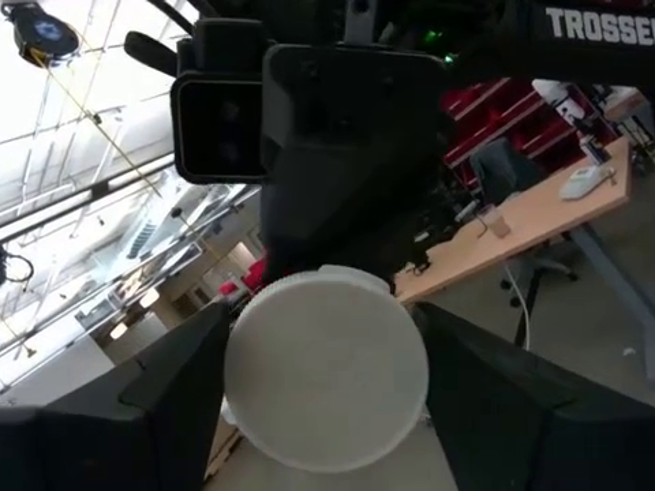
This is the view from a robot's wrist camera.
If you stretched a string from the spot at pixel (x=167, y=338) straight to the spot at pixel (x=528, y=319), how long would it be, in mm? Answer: 3091 mm
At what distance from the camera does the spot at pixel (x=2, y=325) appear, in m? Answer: 4.76 m
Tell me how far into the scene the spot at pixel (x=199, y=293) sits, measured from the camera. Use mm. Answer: 5111 mm
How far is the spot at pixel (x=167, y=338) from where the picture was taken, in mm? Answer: 79 mm
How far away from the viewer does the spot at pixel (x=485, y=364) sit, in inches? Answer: 3 in
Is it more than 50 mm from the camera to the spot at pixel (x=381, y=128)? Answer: yes
